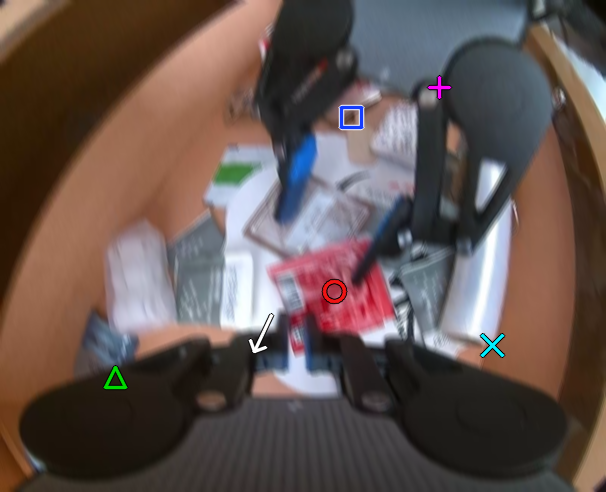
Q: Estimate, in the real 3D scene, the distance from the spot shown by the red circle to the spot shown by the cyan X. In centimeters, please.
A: 11.6 centimeters
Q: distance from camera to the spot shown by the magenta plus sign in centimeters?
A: 8.6 centimeters
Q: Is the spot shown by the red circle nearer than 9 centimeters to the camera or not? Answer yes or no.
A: no
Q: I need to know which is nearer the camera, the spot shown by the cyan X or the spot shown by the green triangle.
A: the spot shown by the green triangle
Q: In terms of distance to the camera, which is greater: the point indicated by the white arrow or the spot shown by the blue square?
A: the spot shown by the blue square
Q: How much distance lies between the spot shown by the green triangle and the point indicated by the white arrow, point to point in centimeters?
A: 4.7 centimeters
